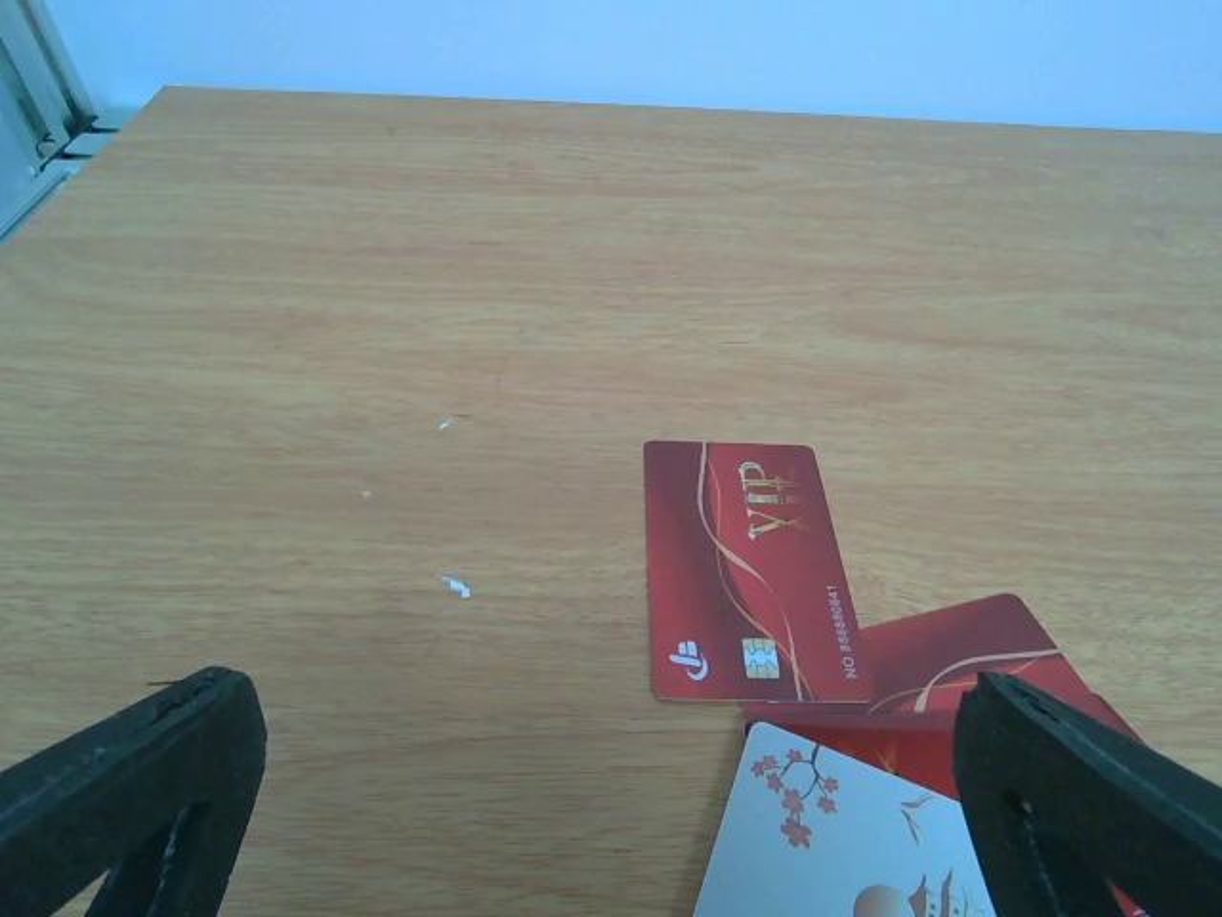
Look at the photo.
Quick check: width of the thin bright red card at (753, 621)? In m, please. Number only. 0.054
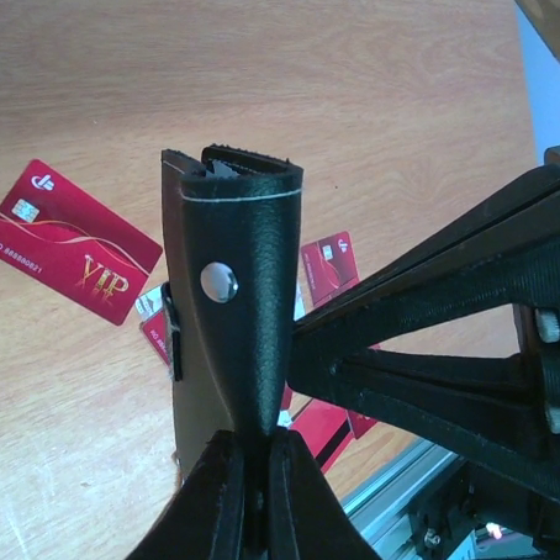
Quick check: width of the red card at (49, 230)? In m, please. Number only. 0.053
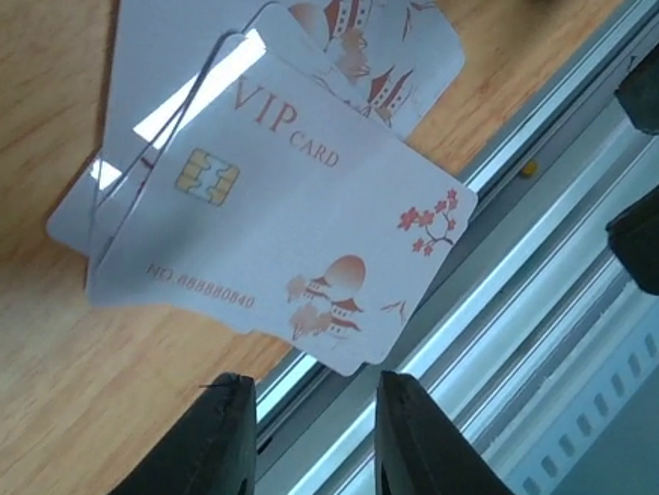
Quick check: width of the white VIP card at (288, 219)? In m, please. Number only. 0.054
